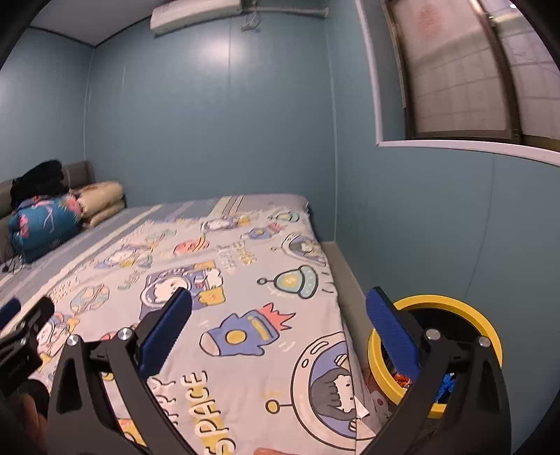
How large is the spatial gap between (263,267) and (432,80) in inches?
39.82

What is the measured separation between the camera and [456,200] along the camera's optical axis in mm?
428

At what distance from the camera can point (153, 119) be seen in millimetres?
1555

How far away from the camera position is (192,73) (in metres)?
1.429

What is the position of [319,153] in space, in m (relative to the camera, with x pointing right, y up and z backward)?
(0.324, 0.609, -1.683)

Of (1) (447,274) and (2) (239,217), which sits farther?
(2) (239,217)

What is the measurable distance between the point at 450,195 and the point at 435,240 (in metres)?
0.157

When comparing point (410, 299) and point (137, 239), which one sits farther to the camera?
point (137, 239)

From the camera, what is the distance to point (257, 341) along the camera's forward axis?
0.386 m

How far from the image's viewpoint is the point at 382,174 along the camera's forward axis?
2.933 feet

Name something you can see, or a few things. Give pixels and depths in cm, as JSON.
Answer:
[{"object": "yellow-rimmed trash bin", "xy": [455, 308], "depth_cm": 30.8}]

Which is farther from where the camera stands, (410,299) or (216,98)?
(216,98)

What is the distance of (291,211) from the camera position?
120.6 cm

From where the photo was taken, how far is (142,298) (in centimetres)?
51.4

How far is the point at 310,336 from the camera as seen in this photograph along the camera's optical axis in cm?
38.6

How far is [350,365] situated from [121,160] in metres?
2.383

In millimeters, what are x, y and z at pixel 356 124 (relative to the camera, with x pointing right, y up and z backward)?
(463, 619, -1135)

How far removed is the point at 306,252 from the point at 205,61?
6.054ft
